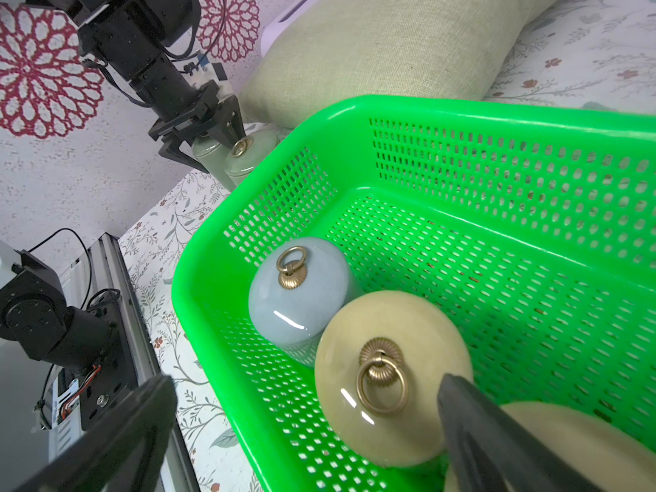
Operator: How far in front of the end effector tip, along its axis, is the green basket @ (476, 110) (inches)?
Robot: 6.7 inches or so.
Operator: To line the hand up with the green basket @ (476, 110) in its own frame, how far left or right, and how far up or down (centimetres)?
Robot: In the gripper frame, pointing the fingers straight at the green basket @ (476, 110) calls for a shift of 12.7 centimetres to the right and 6.8 centimetres up.
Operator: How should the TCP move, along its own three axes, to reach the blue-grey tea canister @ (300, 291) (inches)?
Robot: Shift 0.2 inches to the left, 1.3 inches down and 3.7 inches forward.
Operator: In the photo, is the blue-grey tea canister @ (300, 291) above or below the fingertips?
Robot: The blue-grey tea canister @ (300, 291) appears above the fingertips in the photo.
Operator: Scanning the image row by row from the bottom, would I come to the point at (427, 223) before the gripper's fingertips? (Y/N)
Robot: N.
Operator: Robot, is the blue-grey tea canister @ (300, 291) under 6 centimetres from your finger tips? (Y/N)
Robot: N.
